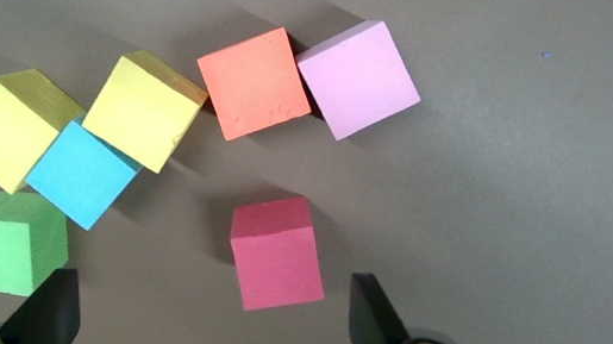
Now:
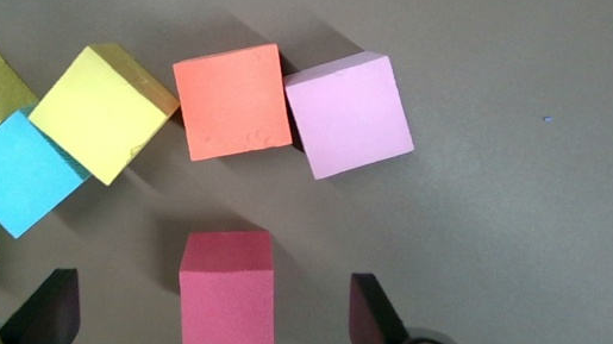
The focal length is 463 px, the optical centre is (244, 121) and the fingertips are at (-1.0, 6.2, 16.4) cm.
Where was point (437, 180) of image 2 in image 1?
[451, 126]
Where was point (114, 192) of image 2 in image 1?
[164, 179]
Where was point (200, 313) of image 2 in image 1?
[254, 273]
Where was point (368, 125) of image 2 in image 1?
[376, 85]
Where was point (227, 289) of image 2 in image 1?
[274, 248]
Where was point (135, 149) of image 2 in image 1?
[176, 138]
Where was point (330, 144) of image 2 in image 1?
[345, 107]
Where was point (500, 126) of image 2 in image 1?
[502, 68]
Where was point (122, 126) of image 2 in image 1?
[161, 120]
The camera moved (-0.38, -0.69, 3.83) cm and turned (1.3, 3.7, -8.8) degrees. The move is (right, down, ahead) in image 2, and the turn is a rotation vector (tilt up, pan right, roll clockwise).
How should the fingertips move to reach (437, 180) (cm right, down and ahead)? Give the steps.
In image 1: (451, 126)
Lens distortion: small
Without the rotation = (451, 126) rotated by (-1.3, -3.7, 8.8) degrees = (413, 165)
Disparity in x = 413 − 437 = -24 px
Pixels from centre = 413 − 244 = 169 px
Depth = (focal length × move right − pixels from centre × move ahead) / disparity = (463 × (-0.38) − 169 × 3.83) / (-24) = (-175.94 − 647.27) / (-24) = -823.21 / (-24) = 34.3 cm
Right of the camera = (x − centre x) × depth / focal length = (437 − 244) × 34.3 / 463 = 14.3 cm
Down from the camera = (y − centre y) × depth / focal length = (180 − 121) × 34.3 / 463 = 4.4 cm
Offset = (right, down, depth) − fingertips = (14.3, 4.4, 34.3) − (-1.0, 6.2, 16.4) = (15.3, -1.8, 17.9) cm
Between the fingers? no
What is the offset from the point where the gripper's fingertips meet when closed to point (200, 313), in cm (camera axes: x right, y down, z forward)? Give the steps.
In image 1: (254, 273)
Lens distortion: small
Without the rotation = (254, 273) rotated by (-1.3, -3.7, 8.8) degrees = (200, 282)
Disparity in y = 282 − 313 = -31 px
Pixels from centre = 282 − 121 = 161 px
Depth = (focal length × move down − pixels from centre × move ahead) / disparity = (463 × (-0.69) − 161 × 3.83) / (-31) = (-319.47 − 616.63) / (-31) = -936.1 / (-31) = 30.2 cm
Right of the camera = (x − centre x) × depth / focal length = (200 − 244) × 30.2 / 463 = -2.9 cm
Down from the camera = (y − centre y) × depth / focal length = (313 − 121) × 30.2 / 463 = 12.5 cm
Offset = (right, down, depth) − fingertips = (-2.9, 12.5, 30.2) − (-1.0, 6.2, 16.4) = (-1.9, 6.3, 13.8) cm
Between the fingers? no
